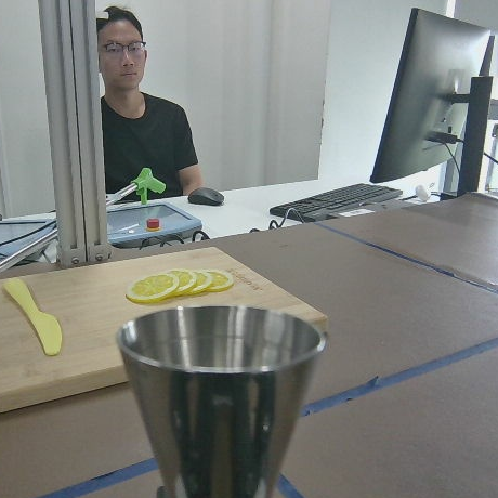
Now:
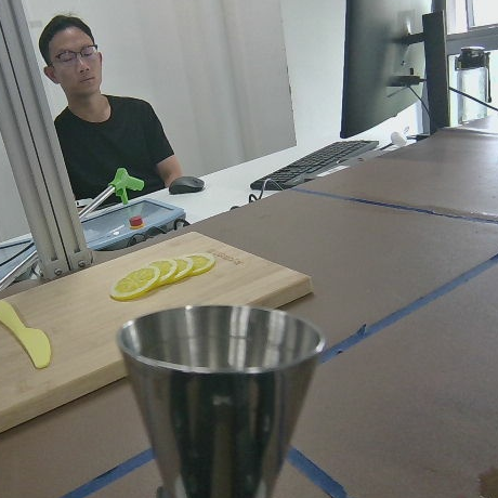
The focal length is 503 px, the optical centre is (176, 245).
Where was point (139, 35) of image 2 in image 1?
[184, 39]
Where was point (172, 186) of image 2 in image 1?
[192, 195]
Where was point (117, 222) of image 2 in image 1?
[132, 220]
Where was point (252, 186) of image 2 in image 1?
[271, 212]
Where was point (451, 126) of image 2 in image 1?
[479, 191]
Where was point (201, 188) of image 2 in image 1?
[220, 203]
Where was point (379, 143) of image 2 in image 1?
[402, 193]
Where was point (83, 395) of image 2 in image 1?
[88, 391]
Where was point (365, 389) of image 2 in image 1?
[371, 441]
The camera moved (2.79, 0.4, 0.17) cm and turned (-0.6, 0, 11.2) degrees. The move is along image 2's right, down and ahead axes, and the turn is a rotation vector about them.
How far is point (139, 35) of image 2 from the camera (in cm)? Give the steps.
In image 1: (184, 39)
Lens distortion: small
Without the rotation = (184, 39) rotated by (0.6, 0, -11.2) degrees = (143, 35)
Shift in x = 143 - 139 = 4 px, too small to triangulate
Estimated depth: about 268.7 cm
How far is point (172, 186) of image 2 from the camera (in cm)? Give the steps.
In image 1: (192, 195)
Lens distortion: small
Without the rotation = (192, 195) rotated by (0.6, 0, -11.2) degrees = (181, 188)
Shift in x = 181 - 172 = 9 px, too small to triangulate
Estimated depth: about 142.7 cm
